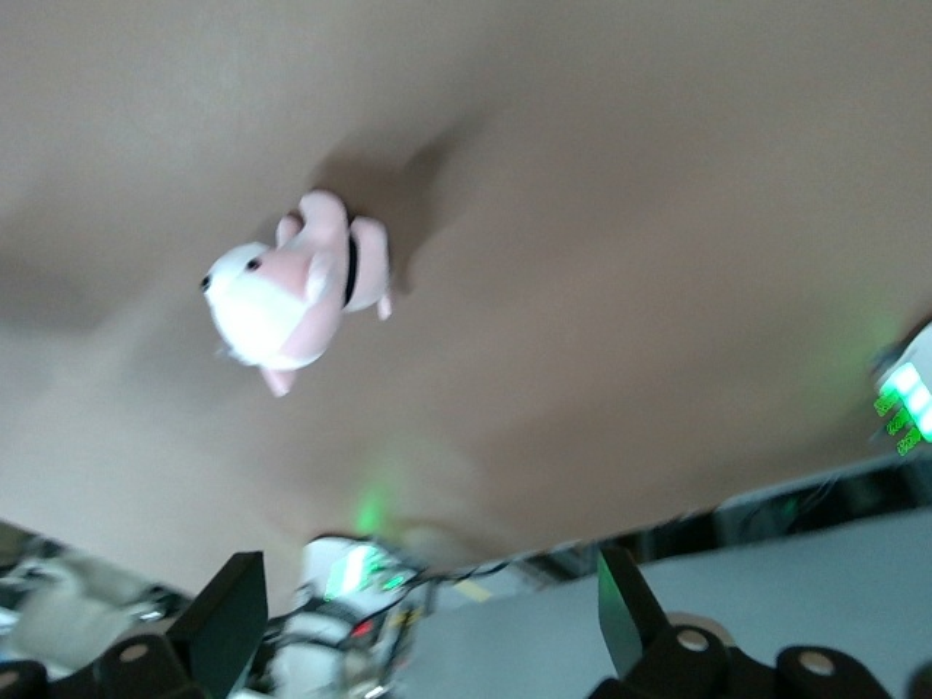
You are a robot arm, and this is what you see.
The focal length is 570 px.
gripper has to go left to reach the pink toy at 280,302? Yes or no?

Yes

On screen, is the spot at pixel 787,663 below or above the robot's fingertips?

Below

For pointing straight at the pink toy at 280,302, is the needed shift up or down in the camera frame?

Up

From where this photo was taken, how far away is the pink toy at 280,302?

Roughly 0.449 meters

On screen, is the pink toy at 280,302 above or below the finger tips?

Above

